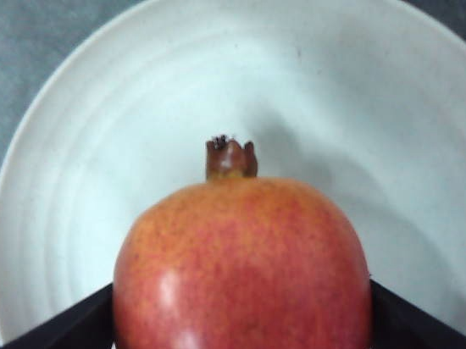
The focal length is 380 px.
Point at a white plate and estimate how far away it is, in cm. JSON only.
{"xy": [361, 101], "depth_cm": 14.8}
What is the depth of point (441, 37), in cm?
13.4
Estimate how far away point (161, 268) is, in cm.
8.9
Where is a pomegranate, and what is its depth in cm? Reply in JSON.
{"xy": [242, 298], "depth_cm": 8.4}
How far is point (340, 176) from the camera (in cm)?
14.9
